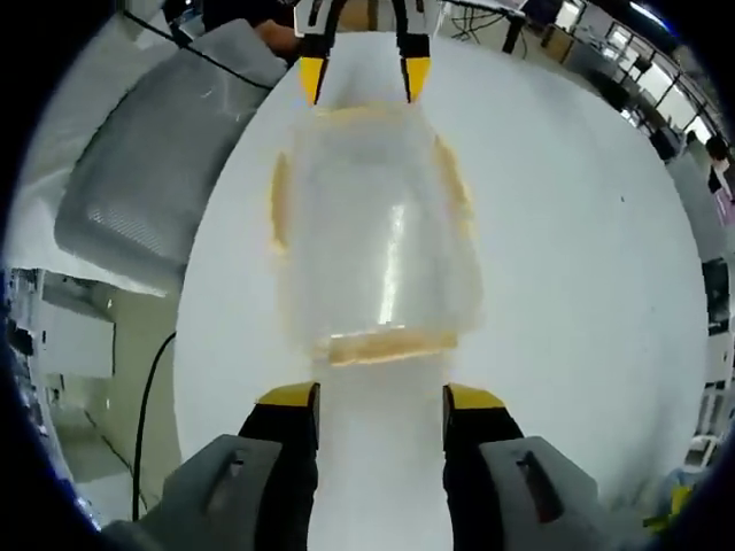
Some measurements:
Would you say point x=465, y=380 is behind point x=476, y=216, depth-wise, from the camera's view? Answer: No.
Is point x=271, y=409 at less than 0.05 m from the camera? Answer: No.
What depth would a depth sensor at the camera report for point x=554, y=381? Reply in plain English. Answer: Roughly 0.162 m.
